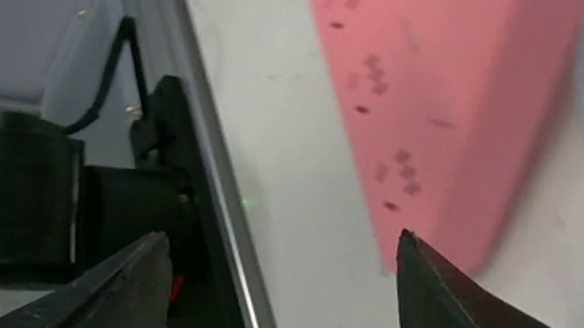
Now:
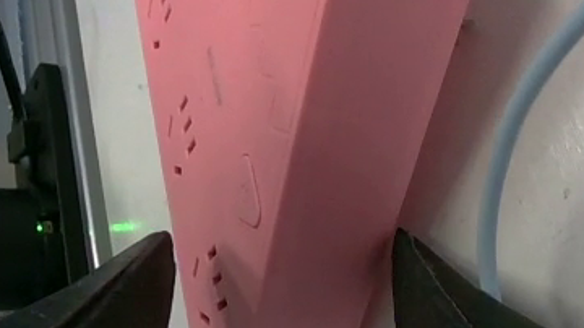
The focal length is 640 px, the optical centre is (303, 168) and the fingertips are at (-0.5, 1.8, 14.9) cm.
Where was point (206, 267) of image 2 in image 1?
[396, 169]
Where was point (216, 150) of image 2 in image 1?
[410, 85]
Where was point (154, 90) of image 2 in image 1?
[333, 58]
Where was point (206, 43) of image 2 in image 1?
[399, 15]
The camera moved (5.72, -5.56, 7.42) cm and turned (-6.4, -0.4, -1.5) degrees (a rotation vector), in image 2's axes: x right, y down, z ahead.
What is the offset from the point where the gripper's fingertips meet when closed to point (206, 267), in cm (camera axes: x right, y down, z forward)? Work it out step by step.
In image 1: (396, 169)
Lens distortion: small
Corrected for the turn = (396, 169) rotated by (6.4, 0.4, 1.5) degrees = (402, 100)
Shift in x = 402 - 206 = 196 px
Pixels from centre = 402 - 303 = 99 px
Depth = (focal length * move right - pixels from centre * move ahead) / shift = (640 * 5.72 - 99 * 7.42) / 196 = (3660.8 - 734.58) / 196 = 2926.22 / 196 = 14.9 cm
Right of the camera = (x - centre x) * depth / focal length = (206 - 303) * 14.9 / 640 = -2.3 cm
Down from the camera = (y - centre y) * depth / focal length = (267 - 168) * 14.9 / 640 = 2.3 cm
From the fingertips = (right, down, depth) - fingertips = (-2.3, 2.3, 14.9) - (-0.5, 1.8, 14.9) = (-1.8, 0.5, 0.0) cm
Would closing now pinch that exact spot? yes
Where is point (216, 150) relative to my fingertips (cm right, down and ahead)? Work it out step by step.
In image 1: (410, 85)
Lens distortion: small
Corrected for the turn = (410, 85) rotated by (6.4, 0.4, 1.5) degrees = (420, 14)
Shift in x = 420 - 216 = 204 px
Pixels from centre = 420 - 303 = 117 px
Depth = (focal length * move right - pixels from centre * move ahead) / shift = (640 * 5.72 - 117 * 7.42) / 204 = (3660.8 - 868.14) / 204 = 2792.66 / 204 = 13.7 cm
Right of the camera = (x - centre x) * depth / focal length = (216 - 303) * 13.7 / 640 = -1.9 cm
Down from the camera = (y - centre y) * depth / focal length = (150 - 168) * 13.7 / 640 = -0.4 cm
From the fingertips = (right, down, depth) - fingertips = (-1.9, -0.4, 13.7) - (-0.5, 1.8, 14.9) = (-1.4, -2.2, -1.2) cm
Would closing now pinch that exact spot? no
